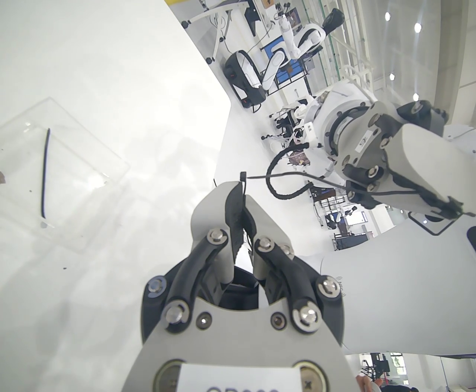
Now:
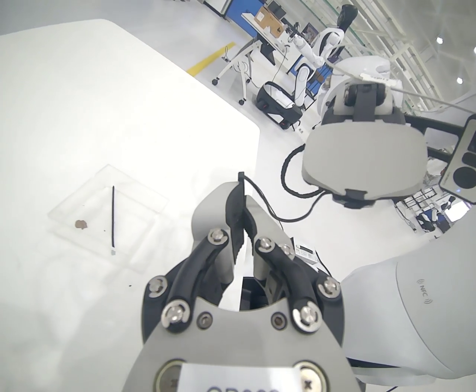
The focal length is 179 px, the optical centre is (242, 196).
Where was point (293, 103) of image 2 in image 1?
[260, 84]
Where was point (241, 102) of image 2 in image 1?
[208, 61]
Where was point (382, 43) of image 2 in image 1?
[348, 59]
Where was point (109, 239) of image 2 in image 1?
[36, 204]
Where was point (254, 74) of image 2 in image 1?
[229, 36]
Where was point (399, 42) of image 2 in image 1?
[362, 65]
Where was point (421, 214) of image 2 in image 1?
[329, 214]
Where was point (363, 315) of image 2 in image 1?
hidden
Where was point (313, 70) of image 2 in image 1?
[287, 59]
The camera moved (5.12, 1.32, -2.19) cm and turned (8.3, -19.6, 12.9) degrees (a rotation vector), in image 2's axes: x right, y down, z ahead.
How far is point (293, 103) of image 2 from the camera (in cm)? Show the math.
Match in image 1: (260, 84)
Lens distortion: small
Without the rotation = (260, 84) rotated by (-8.3, 19.6, -12.9) degrees = (298, 103)
Disparity in x = 298 - 293 = 5 px, too small to triangulate
Depth by eye: about 251.4 cm
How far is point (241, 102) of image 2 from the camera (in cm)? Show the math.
Match in image 1: (208, 61)
Lens distortion: small
Without the rotation = (208, 61) rotated by (-8.3, 19.6, -12.9) degrees = (246, 104)
Disparity in x = 246 - 241 = 5 px, too small to triangulate
Depth by eye: about 234.4 cm
